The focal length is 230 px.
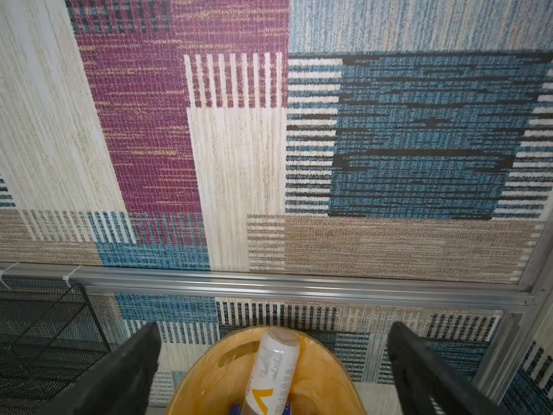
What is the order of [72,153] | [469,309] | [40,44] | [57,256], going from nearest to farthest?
[40,44] → [72,153] → [469,309] → [57,256]

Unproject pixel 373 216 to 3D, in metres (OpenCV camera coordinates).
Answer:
(0.157, 0.013, 0.378)

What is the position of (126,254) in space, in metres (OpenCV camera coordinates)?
(-0.281, 0.082, 0.435)

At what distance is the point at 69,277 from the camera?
423 mm

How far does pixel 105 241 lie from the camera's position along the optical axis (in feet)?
1.393

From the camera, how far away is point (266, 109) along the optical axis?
0.320m

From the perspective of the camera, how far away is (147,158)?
35.6 cm

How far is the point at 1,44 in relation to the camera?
306mm

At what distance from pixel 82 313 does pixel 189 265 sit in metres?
0.280

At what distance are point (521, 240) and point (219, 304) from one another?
1.772ft

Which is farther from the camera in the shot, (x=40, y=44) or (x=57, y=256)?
(x=57, y=256)

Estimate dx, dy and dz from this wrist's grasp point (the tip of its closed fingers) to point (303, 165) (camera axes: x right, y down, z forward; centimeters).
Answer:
(4.0, -10.8, 25.4)

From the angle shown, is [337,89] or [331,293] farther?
[331,293]

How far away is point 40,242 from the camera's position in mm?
433

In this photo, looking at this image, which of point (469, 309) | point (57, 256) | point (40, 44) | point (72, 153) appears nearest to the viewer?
point (40, 44)

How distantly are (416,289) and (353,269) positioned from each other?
0.108m

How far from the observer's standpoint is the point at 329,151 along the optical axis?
0.339 meters

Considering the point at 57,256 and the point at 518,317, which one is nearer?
the point at 518,317

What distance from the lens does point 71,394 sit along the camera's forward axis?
0.062 m

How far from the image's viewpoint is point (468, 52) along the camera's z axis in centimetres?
28.4

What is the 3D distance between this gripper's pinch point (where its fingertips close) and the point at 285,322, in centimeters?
42.9

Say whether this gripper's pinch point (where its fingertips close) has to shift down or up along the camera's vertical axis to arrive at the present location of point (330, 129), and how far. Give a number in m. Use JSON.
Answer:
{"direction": "up", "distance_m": 0.152}

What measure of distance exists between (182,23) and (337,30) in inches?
7.49

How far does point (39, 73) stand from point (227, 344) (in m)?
0.476

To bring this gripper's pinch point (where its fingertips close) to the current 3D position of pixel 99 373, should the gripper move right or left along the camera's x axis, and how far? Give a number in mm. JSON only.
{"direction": "left", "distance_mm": 52}

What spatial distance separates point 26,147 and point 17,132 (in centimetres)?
2.1

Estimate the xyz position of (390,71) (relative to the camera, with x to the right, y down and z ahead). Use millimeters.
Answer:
(145, -161, 295)
